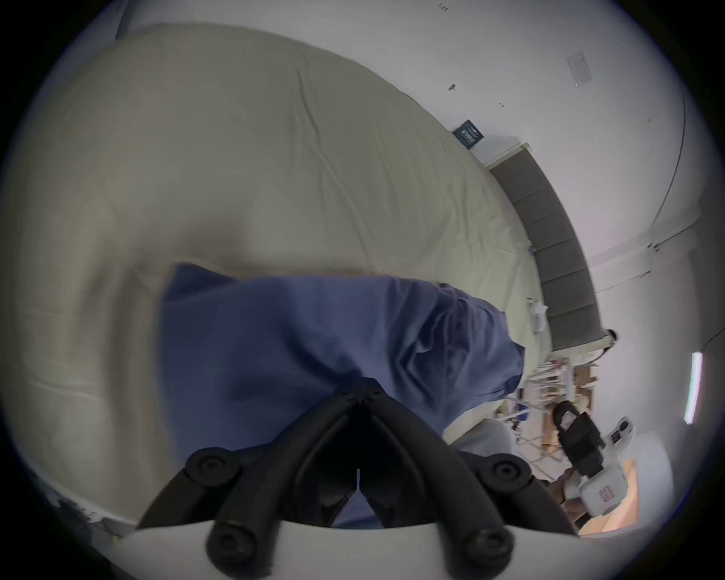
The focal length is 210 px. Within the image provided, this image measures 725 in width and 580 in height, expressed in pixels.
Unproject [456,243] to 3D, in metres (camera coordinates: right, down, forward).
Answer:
(0.161, -0.081, 0.341)

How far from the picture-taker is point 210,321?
0.332 feet

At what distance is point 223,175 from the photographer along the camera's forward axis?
0.136 metres

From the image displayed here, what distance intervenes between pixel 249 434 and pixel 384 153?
370mm

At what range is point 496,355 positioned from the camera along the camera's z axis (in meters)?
0.225

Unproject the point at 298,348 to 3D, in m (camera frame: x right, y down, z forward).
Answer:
(-0.041, 0.037, 0.130)

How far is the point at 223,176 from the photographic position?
0.444ft

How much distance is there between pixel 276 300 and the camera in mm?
125

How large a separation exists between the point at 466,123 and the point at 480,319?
3.931 feet

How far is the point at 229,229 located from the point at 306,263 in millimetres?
65

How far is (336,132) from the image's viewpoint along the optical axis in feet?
0.779

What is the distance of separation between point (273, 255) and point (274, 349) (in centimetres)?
6.8

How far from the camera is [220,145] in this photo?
13.8 centimetres

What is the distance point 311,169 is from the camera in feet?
0.632

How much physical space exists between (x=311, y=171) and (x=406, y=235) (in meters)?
0.133

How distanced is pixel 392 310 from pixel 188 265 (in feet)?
0.517

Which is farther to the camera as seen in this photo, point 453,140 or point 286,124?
point 453,140

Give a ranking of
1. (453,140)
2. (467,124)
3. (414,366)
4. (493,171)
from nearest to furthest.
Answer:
1. (414,366)
2. (453,140)
3. (467,124)
4. (493,171)

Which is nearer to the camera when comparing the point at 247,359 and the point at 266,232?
the point at 247,359

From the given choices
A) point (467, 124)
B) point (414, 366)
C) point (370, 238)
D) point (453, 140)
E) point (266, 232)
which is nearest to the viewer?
point (266, 232)

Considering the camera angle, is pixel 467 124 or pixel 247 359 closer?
pixel 247 359

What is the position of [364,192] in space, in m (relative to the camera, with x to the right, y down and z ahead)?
(0.001, -0.113, 0.230)

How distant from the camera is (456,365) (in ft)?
0.624
